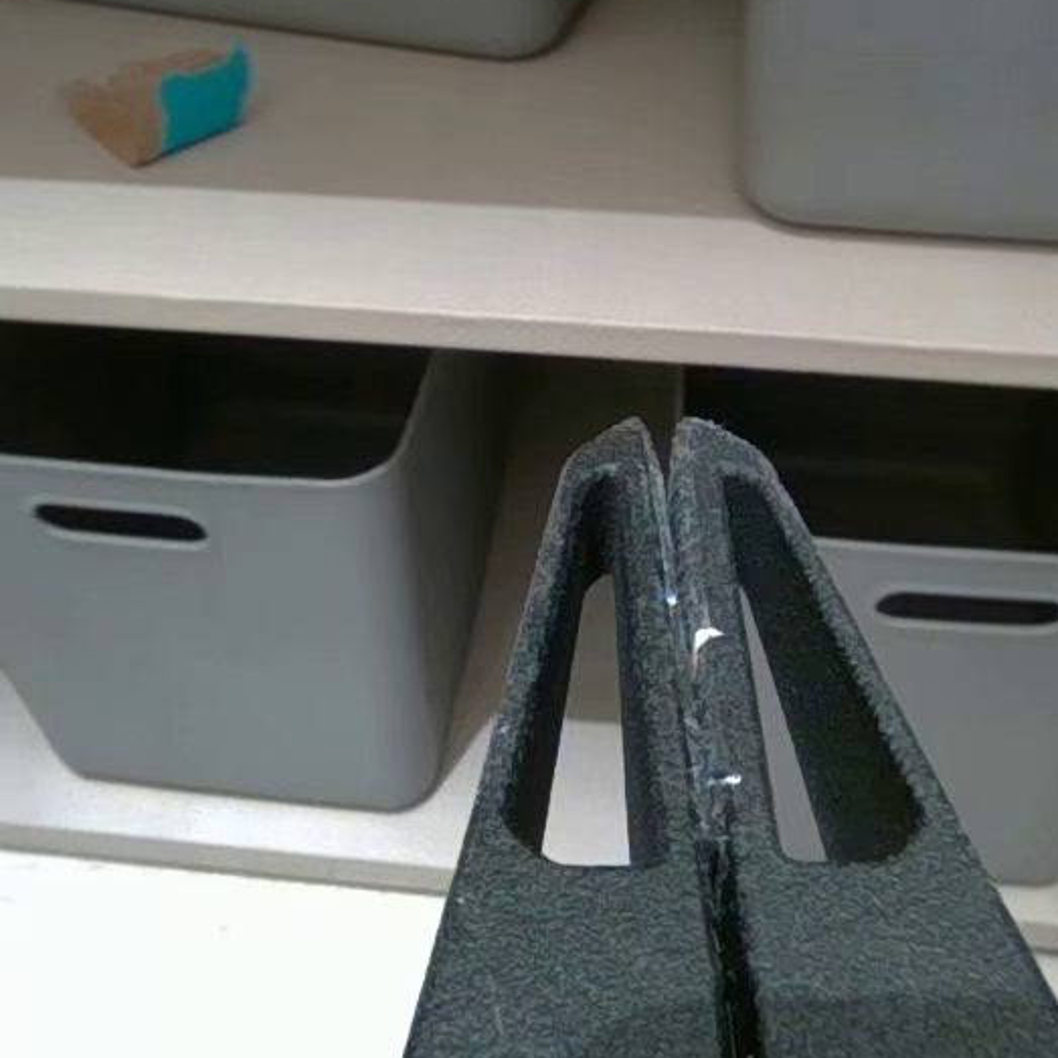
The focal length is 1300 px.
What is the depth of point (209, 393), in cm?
87.3
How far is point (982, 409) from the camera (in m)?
0.84
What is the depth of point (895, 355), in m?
0.45
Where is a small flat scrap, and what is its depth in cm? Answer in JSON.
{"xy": [164, 104], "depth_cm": 50.3}
